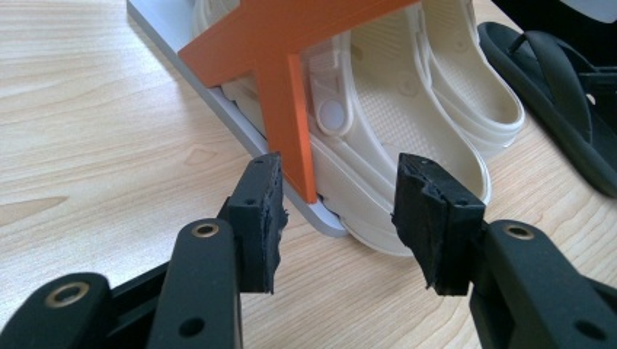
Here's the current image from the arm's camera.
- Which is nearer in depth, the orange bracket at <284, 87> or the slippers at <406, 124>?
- Between the orange bracket at <284, 87> and the slippers at <406, 124>, the one closer to the camera is the orange bracket.
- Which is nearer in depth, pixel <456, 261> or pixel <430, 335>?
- Between pixel <456, 261> and pixel <430, 335>, the one closer to the camera is pixel <456, 261>.
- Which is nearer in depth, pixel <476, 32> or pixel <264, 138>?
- Between pixel <476, 32> and pixel <264, 138>, the one closer to the camera is pixel <264, 138>.
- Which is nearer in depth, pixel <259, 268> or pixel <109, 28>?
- Between pixel <259, 268> and pixel <109, 28>, the one closer to the camera is pixel <259, 268>.
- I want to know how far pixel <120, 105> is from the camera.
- Pixel <120, 105> sits 20.4 cm from the camera.
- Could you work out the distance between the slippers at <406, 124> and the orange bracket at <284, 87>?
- The straight-line distance between the slippers at <406, 124> and the orange bracket at <284, 87> is 9.6 cm.
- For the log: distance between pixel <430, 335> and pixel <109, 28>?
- The estimated distance from pixel <109, 28> to pixel <430, 335> is 30.9 cm.
